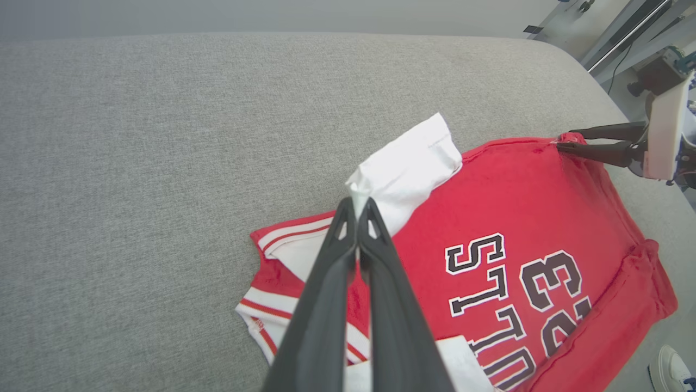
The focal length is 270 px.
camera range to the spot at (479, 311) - 21.0 cm
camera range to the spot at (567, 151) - 32.2 cm
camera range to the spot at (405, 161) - 12.0 cm
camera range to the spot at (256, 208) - 19.8 cm
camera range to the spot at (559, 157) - 32.1 cm
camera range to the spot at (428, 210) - 23.1 cm
